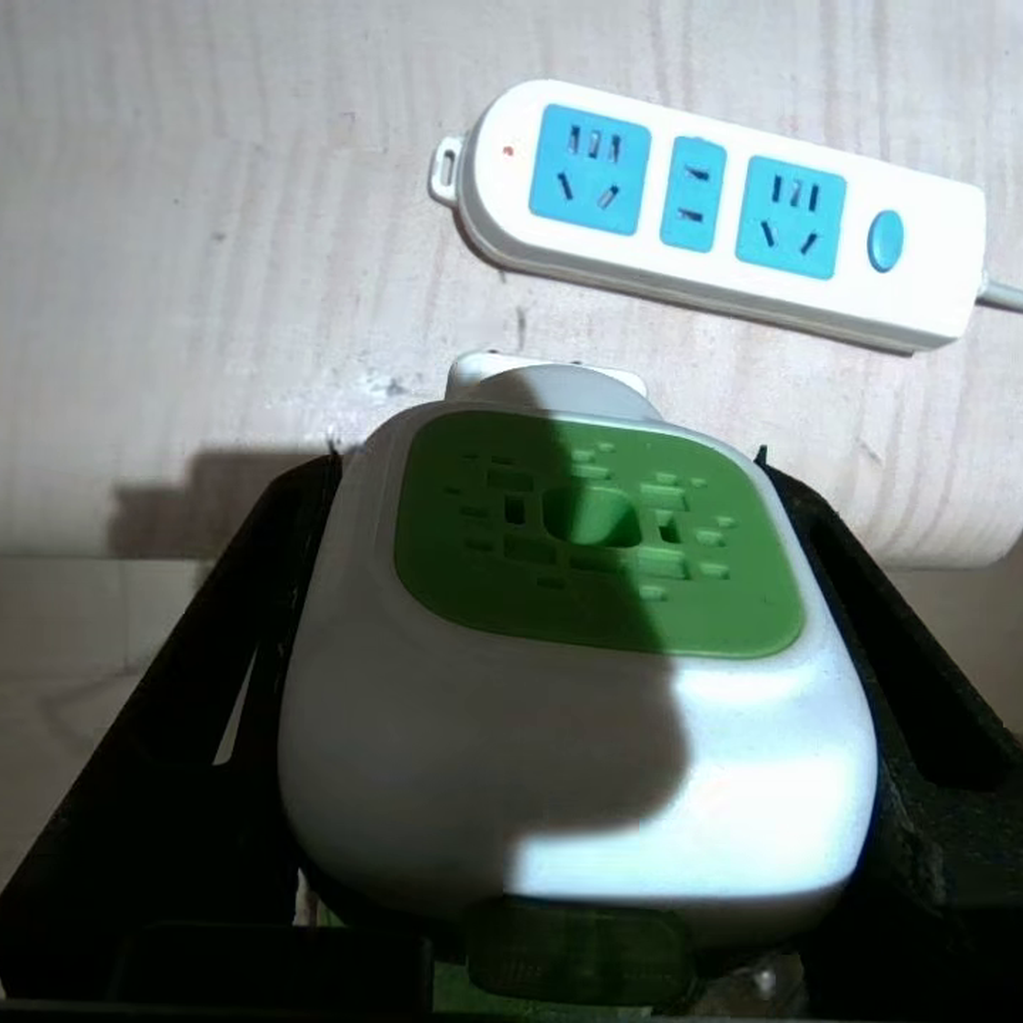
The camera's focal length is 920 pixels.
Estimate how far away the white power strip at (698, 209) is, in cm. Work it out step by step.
Actual size ≈ 17.8 cm
Edge pixels: (435, 153), (982, 271)
Size in pixels = √((982 - 435)² + (271 - 153)²) = 560 px
Distance = focal length × actual size / size in pixels = 920 × 17.8 / 560 = 29.2 cm
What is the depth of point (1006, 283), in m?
0.323
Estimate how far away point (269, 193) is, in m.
0.282
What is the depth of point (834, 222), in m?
0.283
